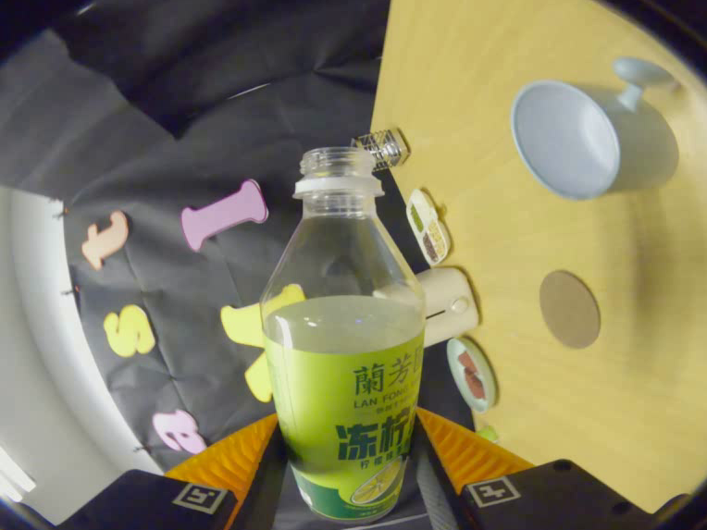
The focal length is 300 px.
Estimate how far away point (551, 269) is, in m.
0.310
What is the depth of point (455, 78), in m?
0.281
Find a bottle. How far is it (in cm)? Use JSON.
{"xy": [342, 309], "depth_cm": 8.8}
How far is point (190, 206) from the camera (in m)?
0.823
